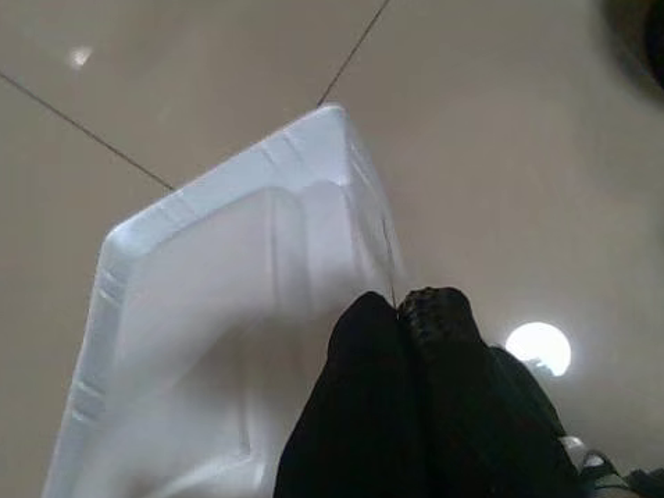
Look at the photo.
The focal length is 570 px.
Input: Farther one, point x=28, y=95 or point x=75, y=413?
Options: point x=75, y=413 | point x=28, y=95
Output: point x=28, y=95
